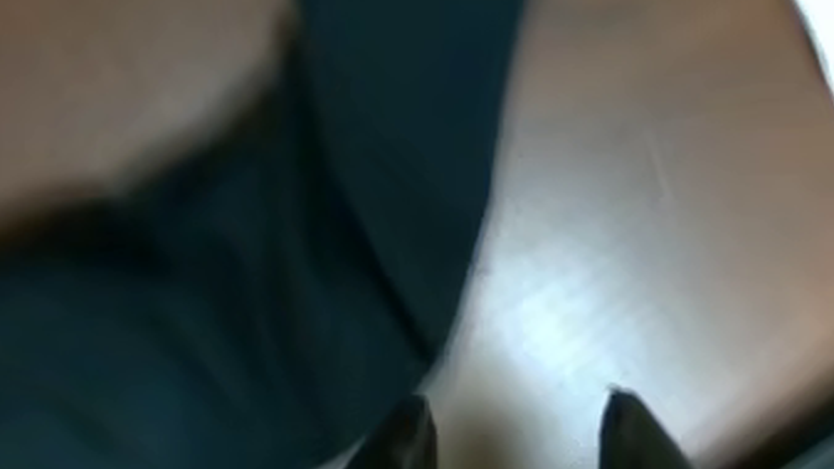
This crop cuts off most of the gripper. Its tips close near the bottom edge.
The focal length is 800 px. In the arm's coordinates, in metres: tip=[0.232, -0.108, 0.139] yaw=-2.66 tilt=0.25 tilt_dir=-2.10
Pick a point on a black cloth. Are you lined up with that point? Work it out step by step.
Black cloth: at (119, 373)
Going straight down, the gripper lands at: (409, 134)
Gap right in the image ≈ -0.091 m
Gap up in the image ≈ -0.072 m
Image right, in the arm's axes = (cos(yaw), sin(yaw)) = (cos(-2.66), sin(-2.66)) = (-0.886, -0.463)
Image up, in the arm's axes = (-sin(yaw), cos(yaw)) = (0.463, -0.886)
Move = gap right × image right + gap up × image up = -0.091 × (-0.886, -0.463) + (-0.072) × (0.463, -0.886) = (0.047, 0.106) m
Goal = tip + move = (0.232, -0.108) + (0.047, 0.106) = (0.279, -0.002) m
Length of the move = √(0.047² + 0.106²) = 0.116 m
Lined up (within 0.02 m)? 0.116 ≥ 0.02, so no
